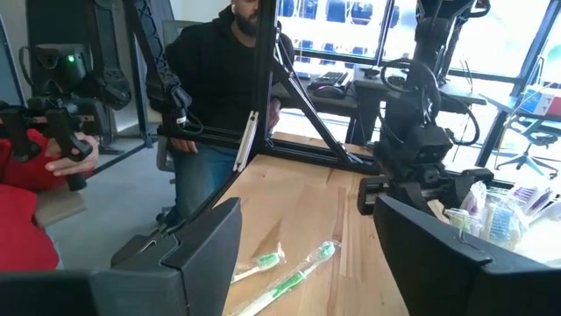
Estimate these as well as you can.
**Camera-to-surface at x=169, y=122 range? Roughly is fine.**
74 cm

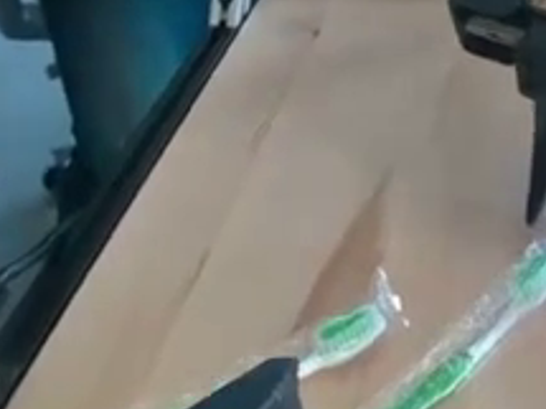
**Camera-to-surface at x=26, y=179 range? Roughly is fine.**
174 cm

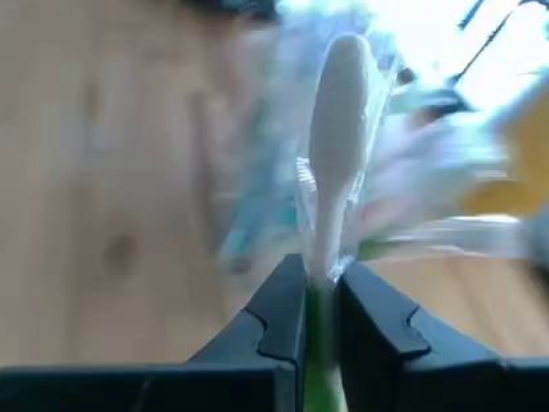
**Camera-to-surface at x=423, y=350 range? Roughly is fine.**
6 cm

